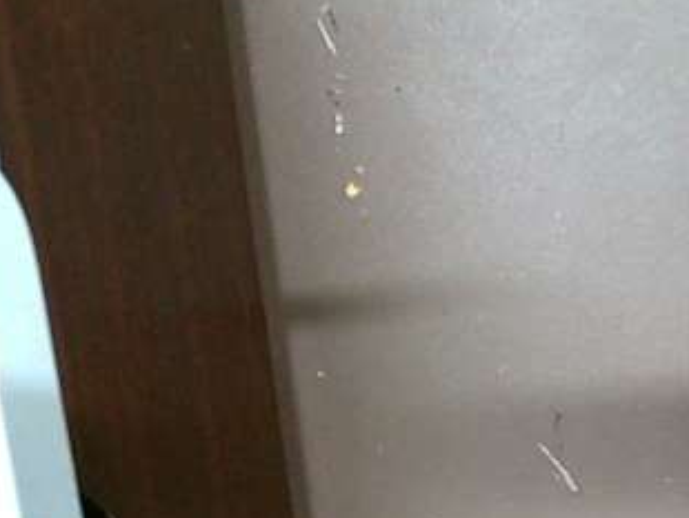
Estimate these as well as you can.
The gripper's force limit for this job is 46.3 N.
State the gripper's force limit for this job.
46.3 N
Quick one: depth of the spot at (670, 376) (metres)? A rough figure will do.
The spot at (670, 376) sits about 0.23 m away.
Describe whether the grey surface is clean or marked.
It is marked with small pale scratches and specks.
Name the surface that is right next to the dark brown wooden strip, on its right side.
A grey surface.
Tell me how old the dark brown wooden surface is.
Can't tell from the photo.
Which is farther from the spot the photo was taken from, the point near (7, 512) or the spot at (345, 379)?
My answer is the spot at (345, 379).
